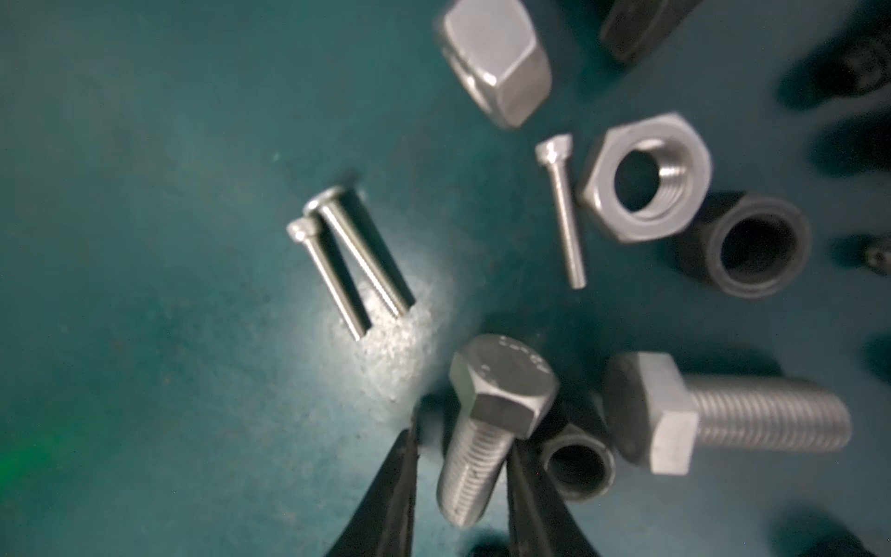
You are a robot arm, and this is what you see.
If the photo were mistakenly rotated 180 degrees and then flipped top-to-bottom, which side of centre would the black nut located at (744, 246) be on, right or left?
Left.
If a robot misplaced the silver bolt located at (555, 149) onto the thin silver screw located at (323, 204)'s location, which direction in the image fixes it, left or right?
Right.
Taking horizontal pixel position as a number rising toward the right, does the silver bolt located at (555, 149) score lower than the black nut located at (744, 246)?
Yes.
